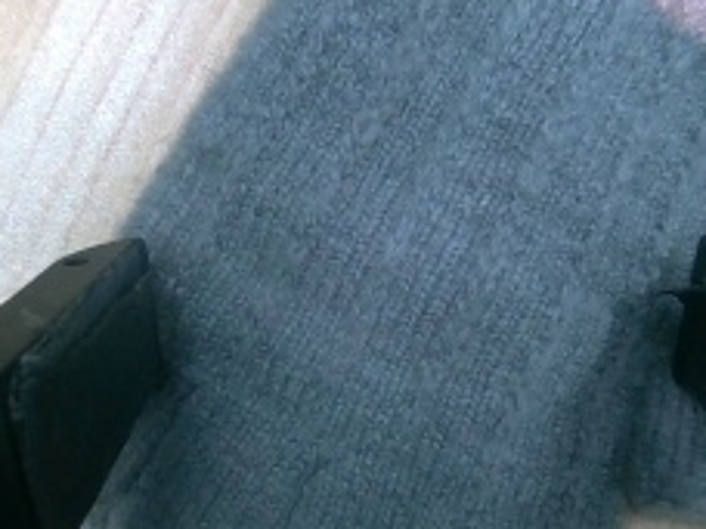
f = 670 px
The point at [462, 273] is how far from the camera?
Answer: approx. 10.1 centimeters
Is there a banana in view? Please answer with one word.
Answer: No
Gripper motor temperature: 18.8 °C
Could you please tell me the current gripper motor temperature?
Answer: The gripper motor temperature is 18.8 °C.
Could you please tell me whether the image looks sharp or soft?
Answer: Soft and slightly blurry
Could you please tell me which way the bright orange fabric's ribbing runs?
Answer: The fabric is blue-grey, not orange.
